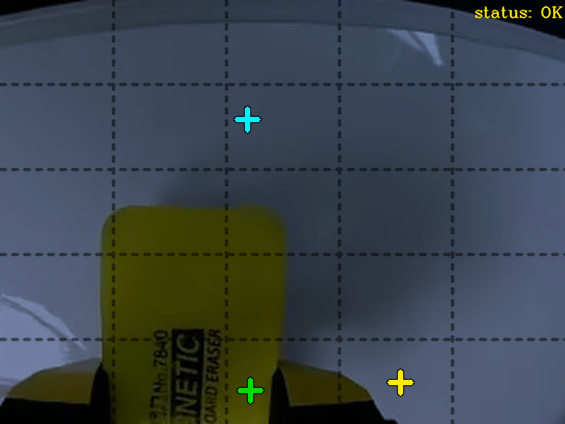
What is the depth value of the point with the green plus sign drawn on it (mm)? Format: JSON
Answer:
{"estimate_mm": 91}
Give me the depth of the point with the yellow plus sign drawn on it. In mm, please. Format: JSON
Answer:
{"estimate_mm": 164}
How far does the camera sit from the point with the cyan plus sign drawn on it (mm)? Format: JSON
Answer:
{"estimate_mm": 148}
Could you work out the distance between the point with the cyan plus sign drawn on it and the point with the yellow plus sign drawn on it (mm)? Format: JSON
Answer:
{"estimate_mm": 134}
